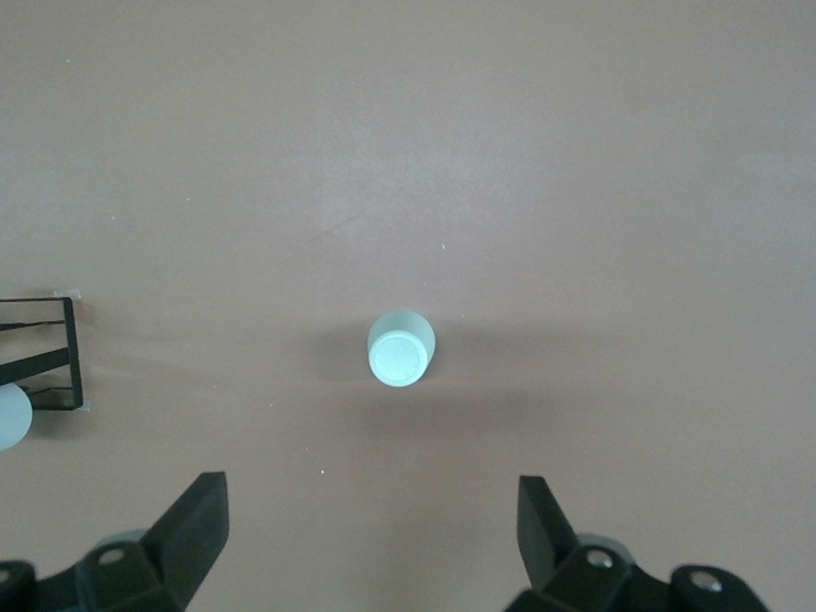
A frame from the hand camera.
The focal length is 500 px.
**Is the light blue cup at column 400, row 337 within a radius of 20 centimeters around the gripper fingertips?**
no

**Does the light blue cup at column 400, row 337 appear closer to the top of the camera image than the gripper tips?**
yes

